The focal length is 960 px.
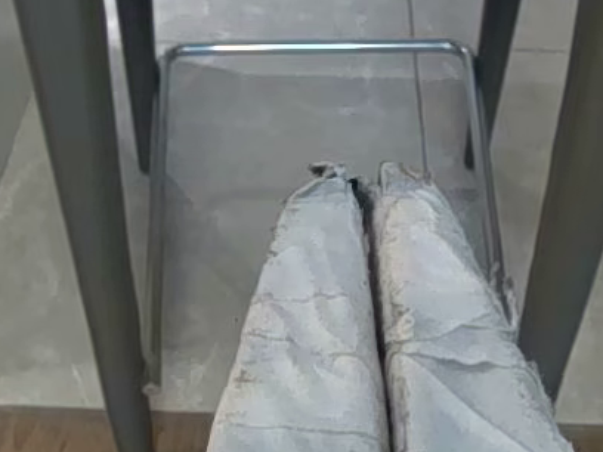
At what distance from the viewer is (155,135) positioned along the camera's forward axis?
1126 mm

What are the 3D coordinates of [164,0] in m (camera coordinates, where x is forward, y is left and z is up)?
(1.446, 0.206, 0.337)

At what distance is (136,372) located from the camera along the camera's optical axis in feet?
2.516

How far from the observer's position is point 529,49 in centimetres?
136.3

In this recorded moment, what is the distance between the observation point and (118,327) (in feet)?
2.370

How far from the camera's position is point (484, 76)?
3.530 ft

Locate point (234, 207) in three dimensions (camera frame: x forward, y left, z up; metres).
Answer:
(1.129, 0.080, 0.021)

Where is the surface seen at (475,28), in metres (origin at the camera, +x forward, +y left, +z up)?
(1.399, -0.248, 0.283)

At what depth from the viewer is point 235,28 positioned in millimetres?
1395

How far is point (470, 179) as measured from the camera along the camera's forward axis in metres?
1.168

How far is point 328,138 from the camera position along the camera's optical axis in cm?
121.8

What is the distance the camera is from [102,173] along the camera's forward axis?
62.2 cm
